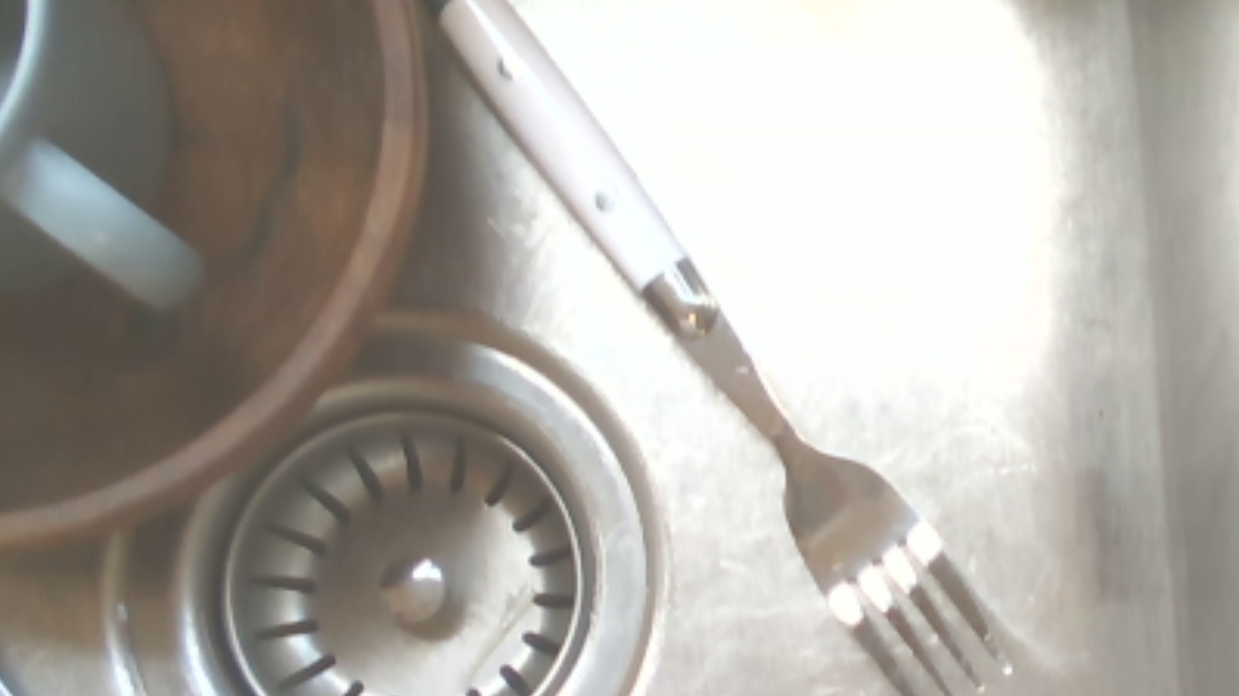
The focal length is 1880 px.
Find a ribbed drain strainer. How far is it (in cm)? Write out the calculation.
Pixel: (405, 557)
Opposite edges: (229, 610), (580, 566)
Span in the image = sqrt((580 - 229)^2 + (610 - 566)^2) = 354 px
Real span: about 7.9 cm
Depth = focal length * real span / span in the image = 1880 * 7.9 / 354 = 42.0 cm
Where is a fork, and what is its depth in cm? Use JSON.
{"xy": [874, 557], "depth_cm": 40.6}
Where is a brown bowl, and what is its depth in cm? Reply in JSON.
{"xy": [51, 417], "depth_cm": 39.8}
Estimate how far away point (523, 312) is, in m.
0.411
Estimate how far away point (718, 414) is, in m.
0.409
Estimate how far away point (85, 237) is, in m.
0.332
